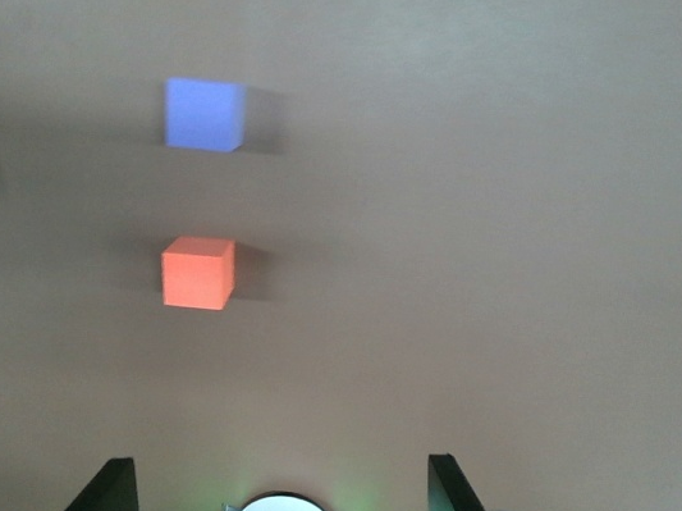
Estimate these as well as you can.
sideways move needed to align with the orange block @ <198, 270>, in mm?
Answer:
left by 107 millimeters
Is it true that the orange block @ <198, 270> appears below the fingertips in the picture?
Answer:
no
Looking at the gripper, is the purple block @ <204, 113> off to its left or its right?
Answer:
left
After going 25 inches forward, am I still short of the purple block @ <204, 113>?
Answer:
no
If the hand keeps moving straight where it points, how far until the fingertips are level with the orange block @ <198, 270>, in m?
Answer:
approximately 0.358 meters
